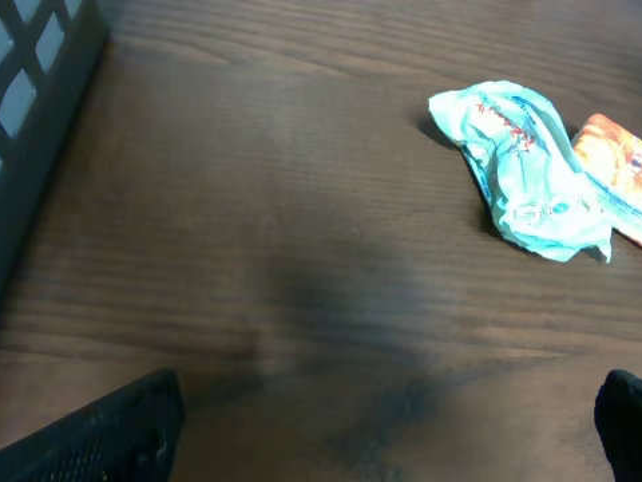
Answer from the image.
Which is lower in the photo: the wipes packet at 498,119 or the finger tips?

The finger tips

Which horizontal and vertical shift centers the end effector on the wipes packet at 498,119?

Right: 6.1 cm; up: 2.9 cm

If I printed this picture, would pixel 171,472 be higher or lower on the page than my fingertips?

Lower

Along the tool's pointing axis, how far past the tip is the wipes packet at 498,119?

16.3 cm

